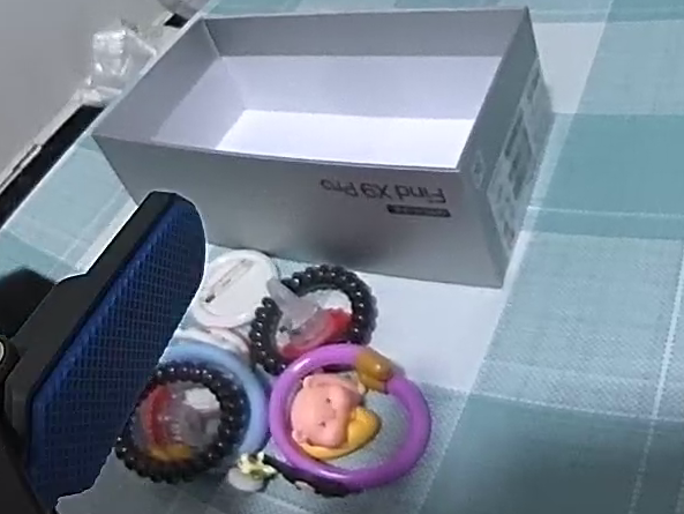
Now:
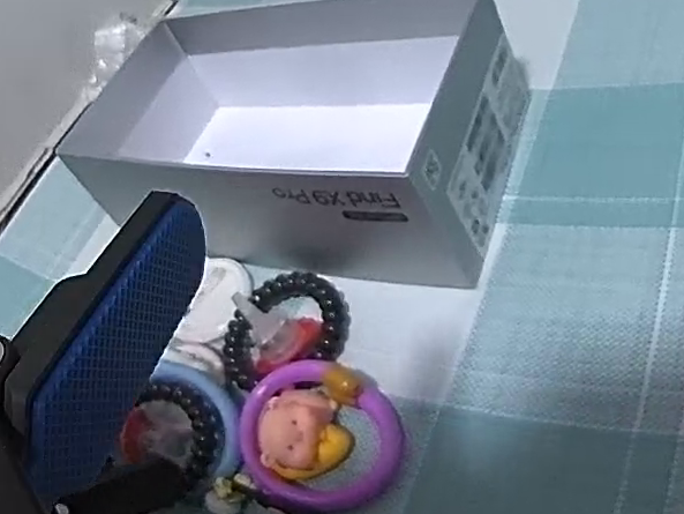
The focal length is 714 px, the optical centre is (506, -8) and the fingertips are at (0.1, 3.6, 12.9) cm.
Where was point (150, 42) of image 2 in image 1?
[187, 38]
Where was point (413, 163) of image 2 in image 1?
[463, 161]
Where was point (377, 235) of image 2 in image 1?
[418, 229]
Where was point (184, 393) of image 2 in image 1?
[213, 375]
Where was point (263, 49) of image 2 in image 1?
[297, 55]
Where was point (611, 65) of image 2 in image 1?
[631, 94]
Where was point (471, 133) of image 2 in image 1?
[508, 142]
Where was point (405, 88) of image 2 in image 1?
[440, 99]
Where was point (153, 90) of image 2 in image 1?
[188, 84]
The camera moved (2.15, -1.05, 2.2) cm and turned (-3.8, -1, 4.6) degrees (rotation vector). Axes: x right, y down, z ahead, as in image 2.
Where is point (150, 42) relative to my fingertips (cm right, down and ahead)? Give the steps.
Match in image 1: (187, 38)
Lens distortion: too large to triangulate
Depth by eye ≈ 32.1 cm
Right of the camera ≈ -17.6 cm
Down from the camera ≈ 2.5 cm
From the fingertips = (right, down, depth) − fingertips = (-17.6, 2.5, 32.1) − (0.1, 3.6, 12.9) = (-17.7, -1.1, 19.2) cm
Would the fingertips close on that exact spot? no
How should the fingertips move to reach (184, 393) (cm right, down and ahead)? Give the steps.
Match in image 1: (213, 375)
Lens distortion: too large to triangulate
Depth by eye ≈ 20.1 cm
Right of the camera ≈ -11.2 cm
Down from the camera ≈ 13.9 cm
From the fingertips = (right, down, depth) − fingertips = (-11.2, 13.9, 20.1) − (0.1, 3.6, 12.9) = (-11.3, 10.3, 7.2) cm
Would the fingertips close on that exact spot? no
